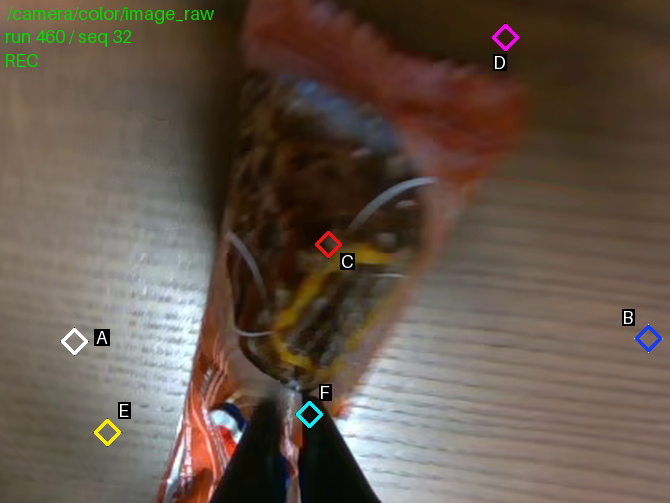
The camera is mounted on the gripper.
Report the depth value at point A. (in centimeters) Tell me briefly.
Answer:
Maybe 11.9 cm.
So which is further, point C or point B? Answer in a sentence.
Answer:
It's point B.
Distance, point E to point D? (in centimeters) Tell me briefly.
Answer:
Around 13.0 cm.
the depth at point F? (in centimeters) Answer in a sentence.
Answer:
Point F sits about 8.4 cm away.
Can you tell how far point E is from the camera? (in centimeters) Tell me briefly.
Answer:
Somewhere near 12.8 cm.
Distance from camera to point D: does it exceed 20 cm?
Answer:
No
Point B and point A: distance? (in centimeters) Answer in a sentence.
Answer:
My estimate is 13.5 cm.
